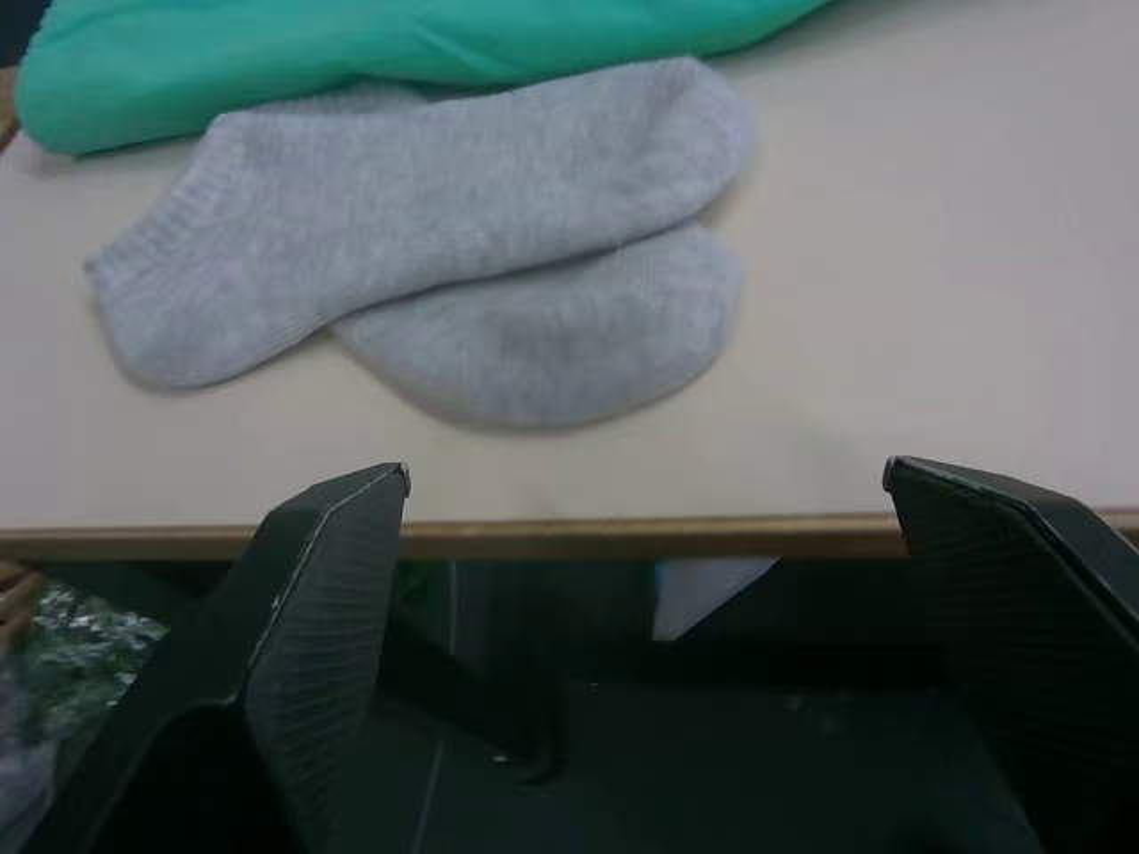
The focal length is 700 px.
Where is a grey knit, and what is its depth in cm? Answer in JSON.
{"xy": [303, 221], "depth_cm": 21.6}
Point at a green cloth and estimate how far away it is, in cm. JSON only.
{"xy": [116, 72], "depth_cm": 26.7}
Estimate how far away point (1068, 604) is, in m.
0.06
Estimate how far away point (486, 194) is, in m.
0.20
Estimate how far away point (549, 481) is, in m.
0.17
